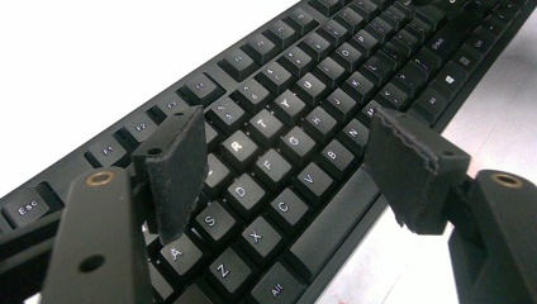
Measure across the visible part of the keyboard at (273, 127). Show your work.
True span ≈ 13.0 cm
Edge pixels: (223, 52), (354, 248)
Apparent span = √((354 − 223)² + (248 − 52)²) = 236 px
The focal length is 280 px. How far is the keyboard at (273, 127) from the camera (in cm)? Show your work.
Distance from the camera = focal length × true span / apparent span = 280 × 13.0 / 236 = 15.4 cm
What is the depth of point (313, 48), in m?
0.170
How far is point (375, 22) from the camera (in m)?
0.187
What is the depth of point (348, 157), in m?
0.142
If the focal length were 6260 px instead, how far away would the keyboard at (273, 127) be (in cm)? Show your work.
Distance from the camera = focal length × true span / apparent span = 6260 × 13.0 / 236 = 344.8 cm
